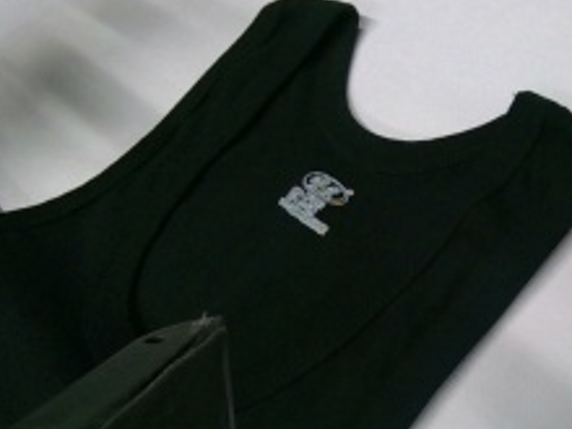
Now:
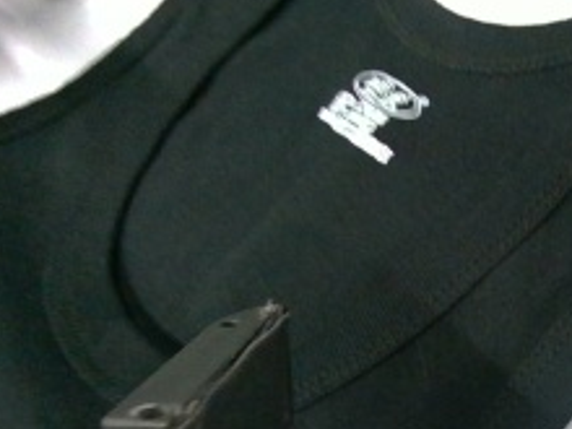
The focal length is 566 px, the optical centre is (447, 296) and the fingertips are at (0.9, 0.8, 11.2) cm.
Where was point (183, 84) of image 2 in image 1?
[181, 179]
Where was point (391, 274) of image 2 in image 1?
[325, 308]
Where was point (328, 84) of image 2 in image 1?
[285, 181]
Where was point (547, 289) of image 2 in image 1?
[422, 313]
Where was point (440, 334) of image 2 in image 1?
[356, 345]
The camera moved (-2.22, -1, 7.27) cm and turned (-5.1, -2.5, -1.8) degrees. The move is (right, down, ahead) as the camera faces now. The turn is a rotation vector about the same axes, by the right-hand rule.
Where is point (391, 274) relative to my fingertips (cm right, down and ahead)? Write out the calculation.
Same point in image 1: (325, 308)
Lens distortion: small
Without the rotation = (325, 308) rotated by (5.1, 2.5, 1.8) degrees = (351, 254)
Disparity in x = 351 - 391 = -40 px
Pixels from centre = 351 - 447 = -96 px
Depth = (focal length × move right - pixels from centre × move ahead) / disparity = (566 × (-2.22) - (-96) × 7.27) / (-40) = (-1256.52 - (-697.92)) / (-40) = -558.6 / (-40) = 14.0 cm
Right of the camera = (x - centre x) × depth / focal length = (391 - 447) × 14.0 / 566 = -1.4 cm
Down from the camera = (y - centre y) × depth / focal length = (274 - 296) × 14.0 / 566 = -0.5 cm
Offset = (right, down, depth) - fingertips = (-1.4, -0.5, 14.0) - (0.9, 0.8, 11.2) = (-2.3, -1.3, 2.8) cm
Is that point where the fingertips would close? no
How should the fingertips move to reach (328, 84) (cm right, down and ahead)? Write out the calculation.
Same point in image 1: (285, 181)
Lens distortion: small
Without the rotation = (285, 181) rotated by (5.1, 2.5, 1.8) degrees = (313, 124)
Disparity in y = 124 - 84 = 40 px
Pixels from centre = 124 - 296 = -172 px
Depth = (focal length × move down - pixels from centre × move ahead) / disparity = (566 × (-1) - (-172) × 7.27) / 40 = (-566 - (-1250.44)) / 40 = 684.44 / 40 = 17.1 cm
Right of the camera = (x - centre x) × depth / focal length = (328 - 447) × 17.1 / 566 = -3.6 cm
Down from the camera = (y - centre y) × depth / focal length = (84 - 296) × 17.1 / 566 = -6.4 cm
Offset = (right, down, depth) - fingertips = (-3.6, -6.4, 17.1) - (0.9, 0.8, 11.2) = (-4.5, -7.2, 5.9) cm
Is that point where the fingertips would close? no
